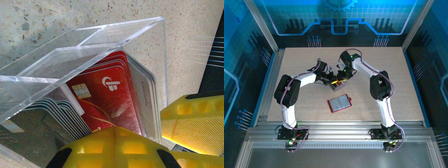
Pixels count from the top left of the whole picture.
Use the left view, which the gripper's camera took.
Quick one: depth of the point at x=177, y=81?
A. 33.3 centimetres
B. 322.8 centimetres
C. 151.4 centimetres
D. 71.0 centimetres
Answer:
A
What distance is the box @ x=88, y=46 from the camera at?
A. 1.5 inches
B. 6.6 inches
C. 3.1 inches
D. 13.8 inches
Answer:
C
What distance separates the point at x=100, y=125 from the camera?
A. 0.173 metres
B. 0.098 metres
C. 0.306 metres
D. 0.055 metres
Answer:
B
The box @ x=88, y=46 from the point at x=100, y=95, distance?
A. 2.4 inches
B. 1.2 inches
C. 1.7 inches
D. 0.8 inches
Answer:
B
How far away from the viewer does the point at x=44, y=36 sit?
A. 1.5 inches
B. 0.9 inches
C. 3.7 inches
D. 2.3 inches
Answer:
C
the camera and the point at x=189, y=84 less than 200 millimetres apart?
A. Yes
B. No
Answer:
B
